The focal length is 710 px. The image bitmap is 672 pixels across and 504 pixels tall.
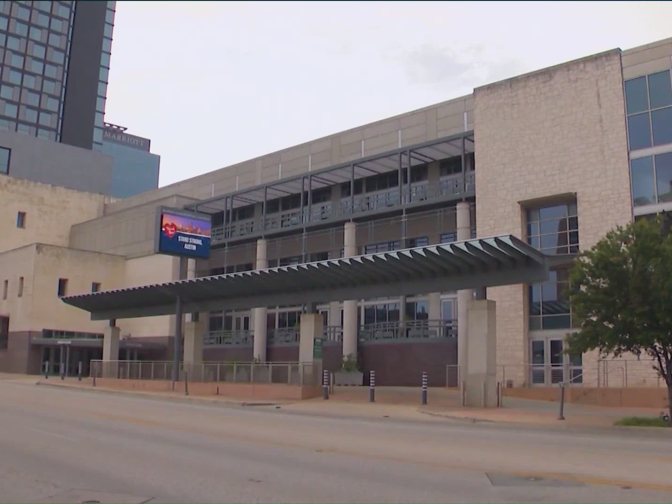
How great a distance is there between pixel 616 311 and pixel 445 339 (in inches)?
767

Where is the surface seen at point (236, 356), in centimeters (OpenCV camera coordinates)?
(-750, 788, 5350)

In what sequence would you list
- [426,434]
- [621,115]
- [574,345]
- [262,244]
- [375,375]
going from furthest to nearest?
[262,244]
[375,375]
[621,115]
[574,345]
[426,434]

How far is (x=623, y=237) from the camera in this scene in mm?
22344

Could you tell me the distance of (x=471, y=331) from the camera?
93.6 ft

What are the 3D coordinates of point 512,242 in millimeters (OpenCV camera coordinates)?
(6288, -325, 25414)

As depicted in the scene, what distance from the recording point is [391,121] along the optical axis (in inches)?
1906

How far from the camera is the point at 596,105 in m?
36.6

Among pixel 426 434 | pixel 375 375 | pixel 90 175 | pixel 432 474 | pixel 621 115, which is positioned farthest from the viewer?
pixel 90 175

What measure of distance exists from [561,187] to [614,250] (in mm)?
15860

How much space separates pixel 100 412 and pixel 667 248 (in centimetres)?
1763

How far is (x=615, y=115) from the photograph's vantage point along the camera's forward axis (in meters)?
36.0

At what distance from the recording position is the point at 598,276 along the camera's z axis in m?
22.1

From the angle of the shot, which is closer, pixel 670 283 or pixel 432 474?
pixel 432 474

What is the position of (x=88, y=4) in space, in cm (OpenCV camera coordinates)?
(-210, -210, 604)

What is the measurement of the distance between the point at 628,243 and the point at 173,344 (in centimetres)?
4554

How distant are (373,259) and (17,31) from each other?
2391cm

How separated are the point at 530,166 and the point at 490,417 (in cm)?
1907

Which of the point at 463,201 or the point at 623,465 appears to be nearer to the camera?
the point at 623,465

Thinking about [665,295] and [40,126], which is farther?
[665,295]

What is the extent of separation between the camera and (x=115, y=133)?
547 inches

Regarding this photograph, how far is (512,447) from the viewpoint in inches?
578

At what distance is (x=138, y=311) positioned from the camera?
1840 inches
